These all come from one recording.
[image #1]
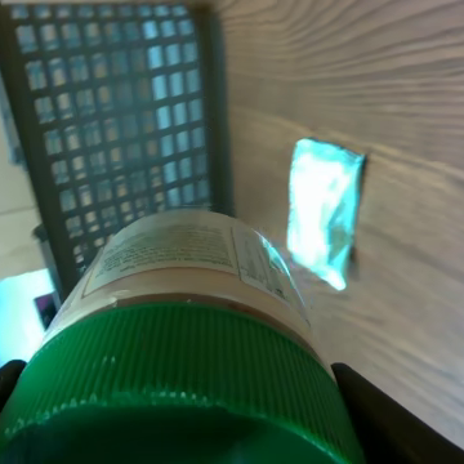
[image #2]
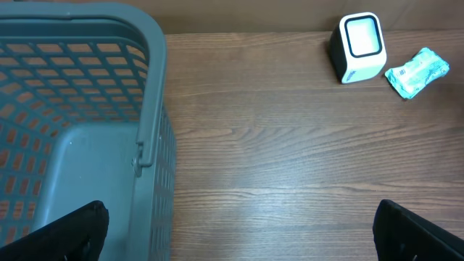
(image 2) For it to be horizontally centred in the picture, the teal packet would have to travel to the left.
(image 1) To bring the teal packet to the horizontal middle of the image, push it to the left.
